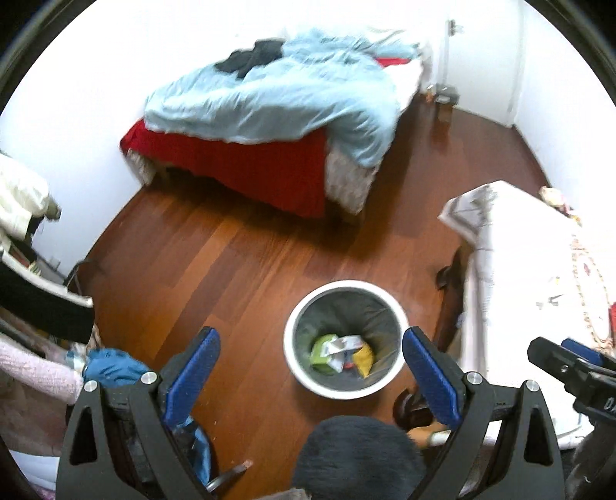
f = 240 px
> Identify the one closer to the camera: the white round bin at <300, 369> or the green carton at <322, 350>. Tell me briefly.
The white round bin, I think.
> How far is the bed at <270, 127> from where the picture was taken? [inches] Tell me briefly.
It's 24.4 inches away.
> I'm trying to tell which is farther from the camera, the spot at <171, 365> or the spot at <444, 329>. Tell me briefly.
The spot at <444, 329> is the more distant one.
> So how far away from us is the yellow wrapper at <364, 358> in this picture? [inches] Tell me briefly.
23.1 inches or so.
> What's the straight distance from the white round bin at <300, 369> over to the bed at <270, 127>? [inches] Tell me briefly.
About 25.6 inches apart.
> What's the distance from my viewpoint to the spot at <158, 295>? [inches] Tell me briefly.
Its depth is about 34.1 inches.
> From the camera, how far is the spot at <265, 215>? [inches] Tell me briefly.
Estimated at 40.8 inches.
